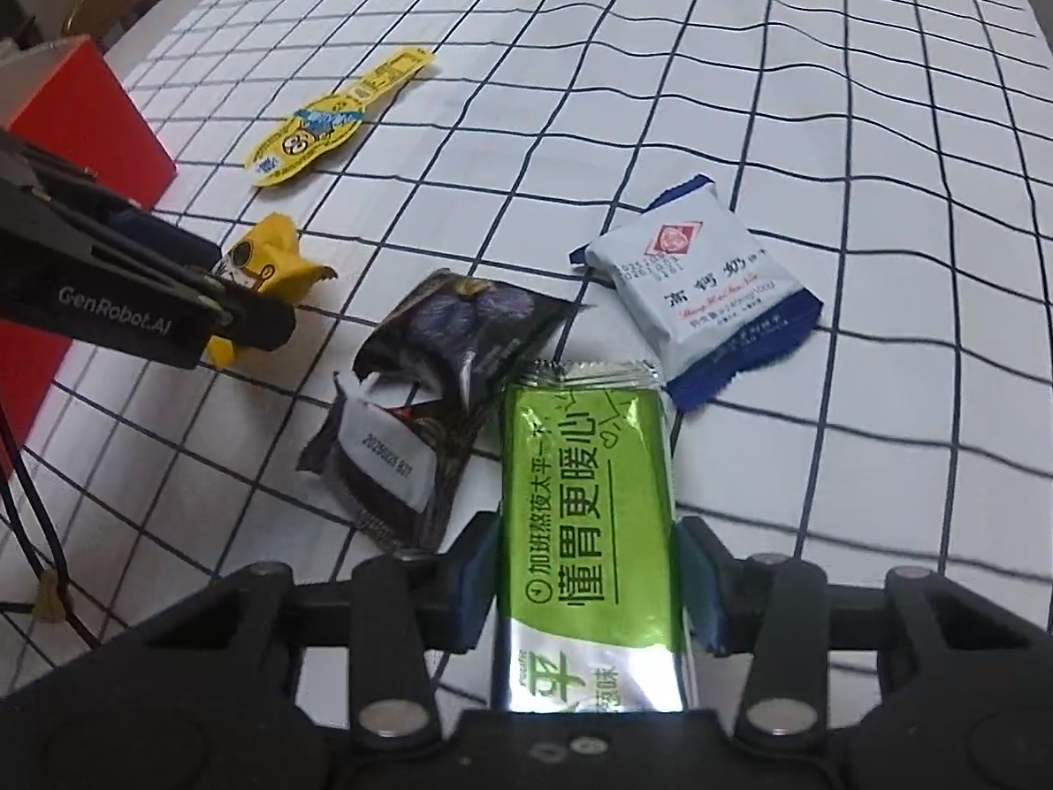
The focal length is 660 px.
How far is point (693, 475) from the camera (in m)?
0.203
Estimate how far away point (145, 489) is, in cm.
22.0
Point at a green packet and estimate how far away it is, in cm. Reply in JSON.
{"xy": [587, 613], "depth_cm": 12.4}
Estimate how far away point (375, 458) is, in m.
0.174
